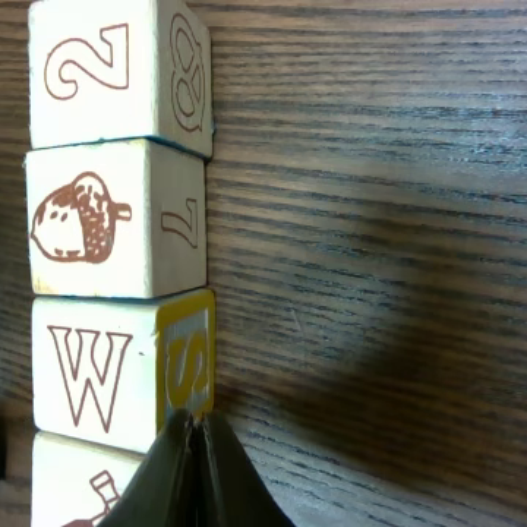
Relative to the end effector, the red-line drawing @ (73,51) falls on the left.
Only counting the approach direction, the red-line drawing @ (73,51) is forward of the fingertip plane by 29 mm.
